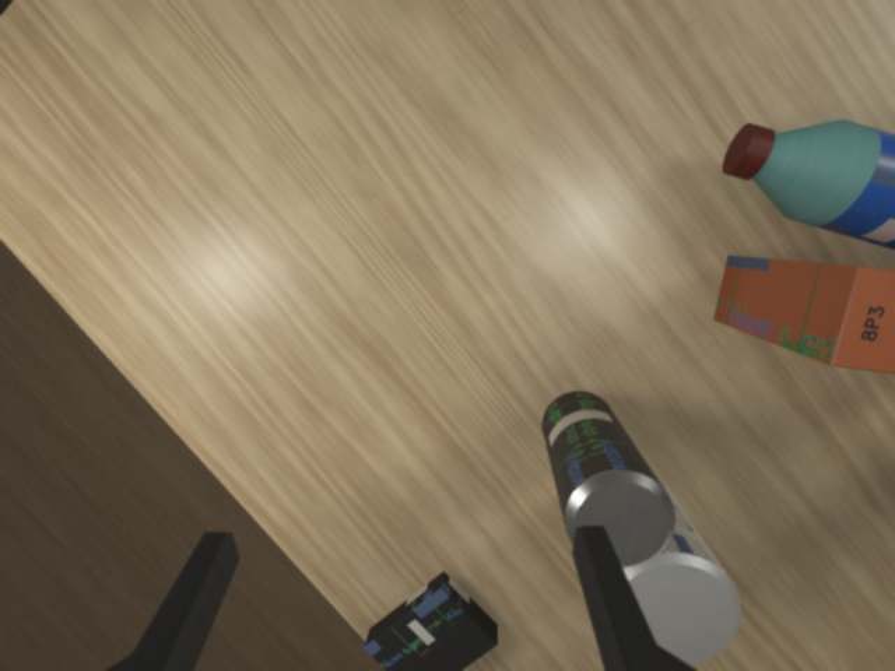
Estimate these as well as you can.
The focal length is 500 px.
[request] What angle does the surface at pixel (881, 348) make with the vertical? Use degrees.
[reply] about 90°
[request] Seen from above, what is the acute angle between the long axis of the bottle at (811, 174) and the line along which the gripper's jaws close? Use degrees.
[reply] about 17°
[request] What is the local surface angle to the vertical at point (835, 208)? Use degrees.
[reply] about 43°
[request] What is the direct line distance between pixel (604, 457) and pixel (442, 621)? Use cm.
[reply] about 22.8 centimeters
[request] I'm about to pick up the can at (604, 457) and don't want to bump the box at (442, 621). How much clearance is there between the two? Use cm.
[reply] about 13.8 centimeters
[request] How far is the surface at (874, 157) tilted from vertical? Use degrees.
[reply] about 75°
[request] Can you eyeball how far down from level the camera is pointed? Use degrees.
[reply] about 77°
